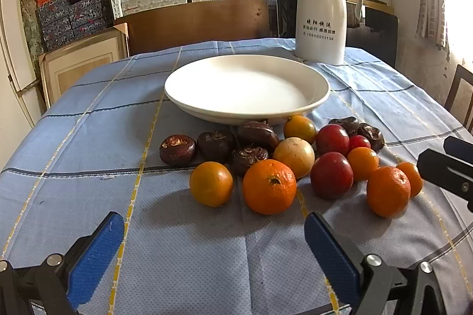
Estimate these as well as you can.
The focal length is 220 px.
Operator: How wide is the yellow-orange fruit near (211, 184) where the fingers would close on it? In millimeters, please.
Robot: about 36 mm
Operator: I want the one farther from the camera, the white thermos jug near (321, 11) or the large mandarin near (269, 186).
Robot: the white thermos jug
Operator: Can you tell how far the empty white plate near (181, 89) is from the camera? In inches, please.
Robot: about 13.2 in
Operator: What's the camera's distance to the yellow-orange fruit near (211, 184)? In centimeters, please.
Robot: about 17.0 cm
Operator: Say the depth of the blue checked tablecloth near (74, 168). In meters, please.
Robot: about 0.243 m
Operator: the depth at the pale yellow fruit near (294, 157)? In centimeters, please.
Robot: about 18.9 cm
